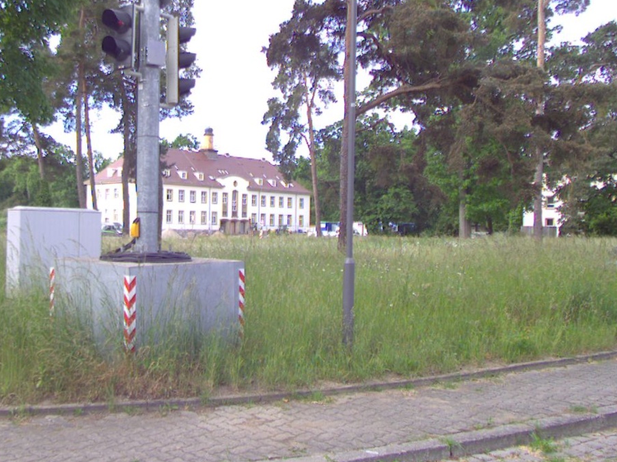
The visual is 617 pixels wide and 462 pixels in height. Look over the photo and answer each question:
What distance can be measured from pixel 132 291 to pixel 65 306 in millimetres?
666

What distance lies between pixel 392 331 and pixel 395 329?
92 millimetres

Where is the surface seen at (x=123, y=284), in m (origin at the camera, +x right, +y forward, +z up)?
(-1.60, 5.69, -0.44)

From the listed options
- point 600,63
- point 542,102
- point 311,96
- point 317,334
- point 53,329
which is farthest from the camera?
point 311,96

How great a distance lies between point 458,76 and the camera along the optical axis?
19511 mm

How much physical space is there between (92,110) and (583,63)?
138 ft

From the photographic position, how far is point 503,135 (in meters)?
20.6

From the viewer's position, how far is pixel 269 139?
71.4m

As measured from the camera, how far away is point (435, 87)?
73.6 feet

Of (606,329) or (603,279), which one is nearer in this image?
(606,329)

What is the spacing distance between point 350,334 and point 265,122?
65.4m

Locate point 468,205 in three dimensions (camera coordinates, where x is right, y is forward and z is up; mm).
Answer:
(14244, 65517, 2314)

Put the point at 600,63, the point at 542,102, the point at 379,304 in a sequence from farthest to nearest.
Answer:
the point at 600,63
the point at 542,102
the point at 379,304

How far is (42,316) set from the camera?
5590mm

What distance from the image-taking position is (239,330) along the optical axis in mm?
6387

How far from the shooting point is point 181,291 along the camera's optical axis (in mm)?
5697

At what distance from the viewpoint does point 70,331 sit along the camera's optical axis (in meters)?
5.55

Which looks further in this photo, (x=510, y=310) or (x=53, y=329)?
(x=510, y=310)

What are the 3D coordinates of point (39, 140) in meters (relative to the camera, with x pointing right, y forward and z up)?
(-22.87, 55.04, 7.47)

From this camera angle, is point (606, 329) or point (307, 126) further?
point (307, 126)

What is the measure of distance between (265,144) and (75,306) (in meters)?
66.4

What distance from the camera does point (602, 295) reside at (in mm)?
9862

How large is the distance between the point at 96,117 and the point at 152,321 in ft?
178
